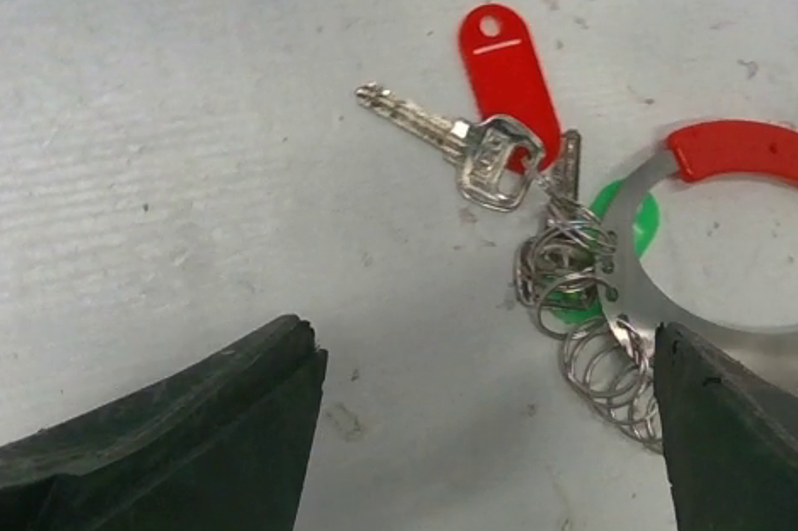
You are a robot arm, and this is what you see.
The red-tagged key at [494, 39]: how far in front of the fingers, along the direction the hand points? about 3.8 inches
